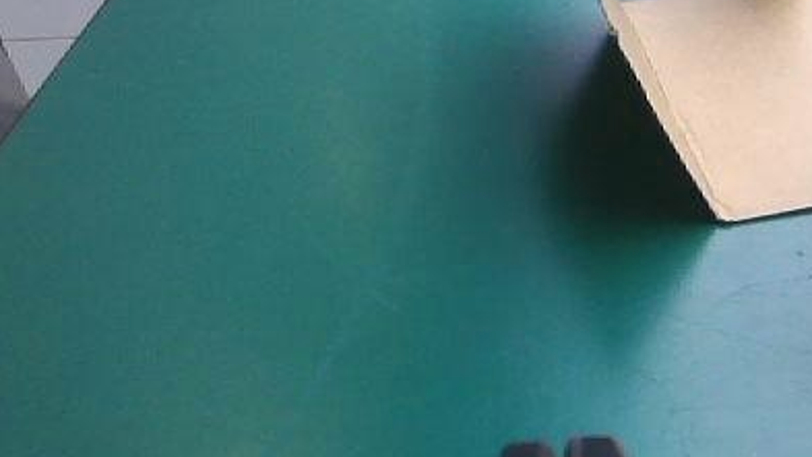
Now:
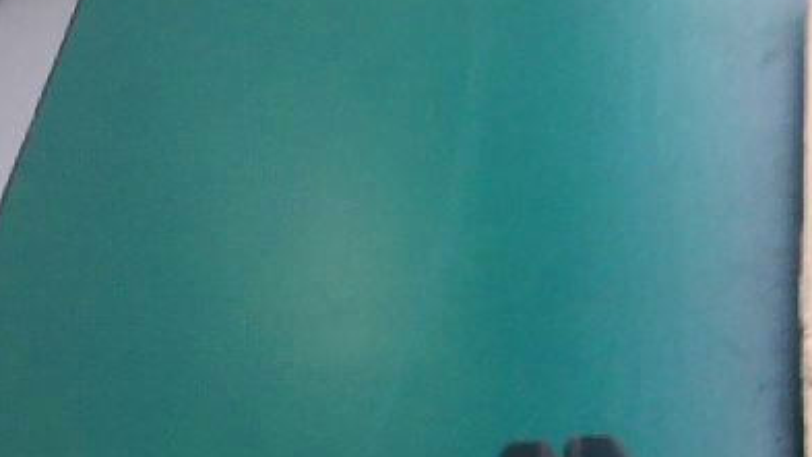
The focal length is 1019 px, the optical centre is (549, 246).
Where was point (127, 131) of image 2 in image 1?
[67, 172]
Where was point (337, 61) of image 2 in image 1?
[287, 125]
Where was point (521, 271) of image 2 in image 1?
[448, 292]
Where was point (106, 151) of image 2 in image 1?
[43, 187]
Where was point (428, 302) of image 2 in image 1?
[351, 316]
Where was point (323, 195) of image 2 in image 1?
[256, 227]
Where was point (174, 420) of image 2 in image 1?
[66, 413]
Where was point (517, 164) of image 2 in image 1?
[452, 208]
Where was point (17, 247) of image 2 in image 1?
out of view
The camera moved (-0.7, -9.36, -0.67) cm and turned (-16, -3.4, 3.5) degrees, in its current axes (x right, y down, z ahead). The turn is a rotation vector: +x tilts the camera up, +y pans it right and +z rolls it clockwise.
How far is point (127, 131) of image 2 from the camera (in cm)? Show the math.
Match in image 1: (67, 172)
Lens distortion: small
Corrected for the turn = (67, 172) rotated by (16, 3.4, -3.5) degrees = (102, -92)
Disparity in y = -92 − 131 = -223 px
Pixels from centre = -92 − 246 = -338 px
Depth = (focal length × move down − pixels from centre × move ahead) ÷ disparity = (1019 × (-9.36) − (-338) × (-0.67)) ÷ (-223) = (-9537.84 − 226.46) ÷ (-223) = -9764.3 ÷ (-223) = 43.8 cm
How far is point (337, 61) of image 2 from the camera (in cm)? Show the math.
Match in image 1: (287, 125)
Lens distortion: small
Corrected for the turn = (287, 125) rotated by (16, 3.4, -3.5) degrees = (318, -162)
Disparity in y = -162 − 61 = -223 px
Pixels from centre = -162 − 246 = -408 px
Depth = (focal length × move down − pixels from centre × move ahead) ÷ disparity = (1019 × (-9.36) − (-408) × (-0.67)) ÷ (-223) = (-9537.84 − 273.36) ÷ (-223) = -9811.2 ÷ (-223) = 44.0 cm
